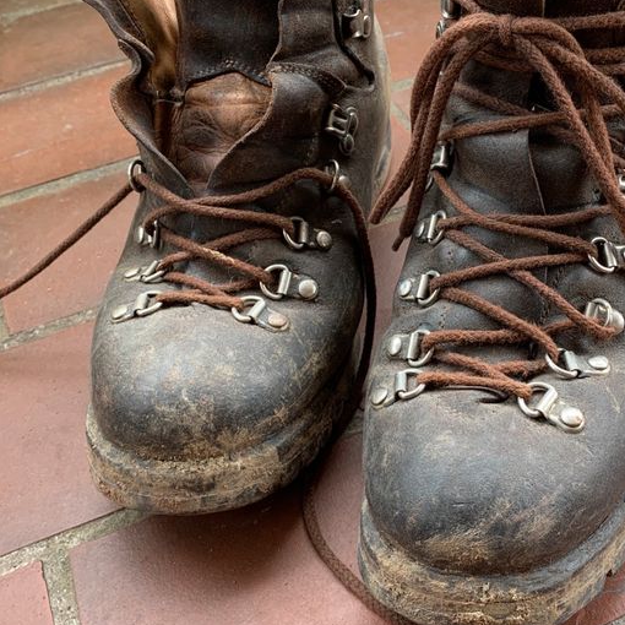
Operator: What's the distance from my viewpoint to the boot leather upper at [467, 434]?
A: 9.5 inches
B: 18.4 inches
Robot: B: 18.4 inches
